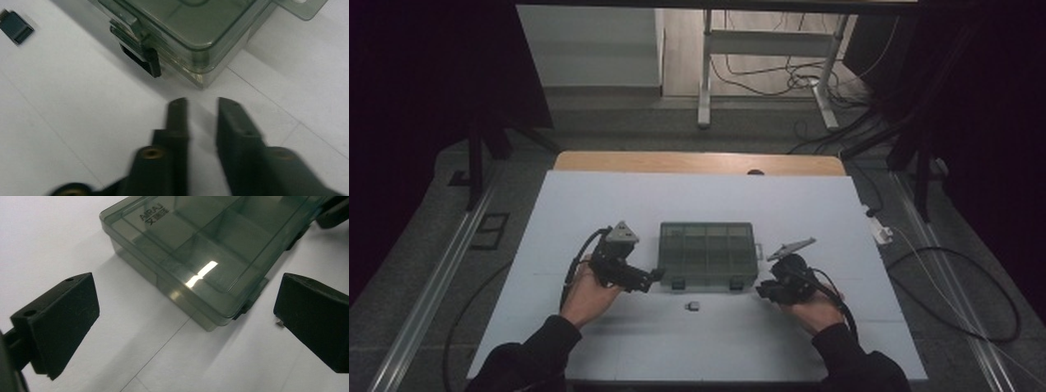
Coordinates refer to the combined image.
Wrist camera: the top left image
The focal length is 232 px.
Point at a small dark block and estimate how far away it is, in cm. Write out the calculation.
Position in the image: (15, 26)
Edges: (5, 34), (21, 17)
Span in the image = √((21 - 5)² + (34 - 17)²) = 23 px
Real span ≈ 1.5 cm
Depth = focal length × real span / span in the image = 232 × 1.5 / 23 = 15.1 cm
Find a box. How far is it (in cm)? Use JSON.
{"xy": [195, 11], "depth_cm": 8.7}
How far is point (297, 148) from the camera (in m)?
0.115
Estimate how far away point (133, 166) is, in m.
0.063
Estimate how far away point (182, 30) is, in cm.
8.6
